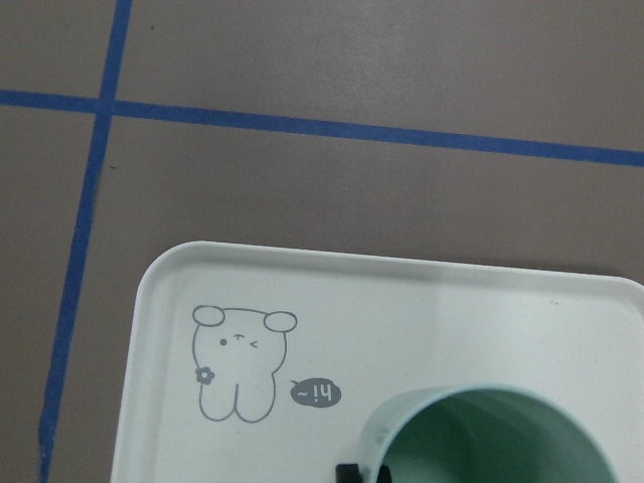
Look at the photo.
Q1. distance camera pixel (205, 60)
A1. 29.5 centimeters

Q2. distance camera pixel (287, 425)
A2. 26.2 centimeters

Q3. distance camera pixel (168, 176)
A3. 28.3 centimeters

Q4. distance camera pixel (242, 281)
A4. 27.3 centimeters

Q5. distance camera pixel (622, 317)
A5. 28.0 centimeters

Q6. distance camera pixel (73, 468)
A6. 25.5 centimeters

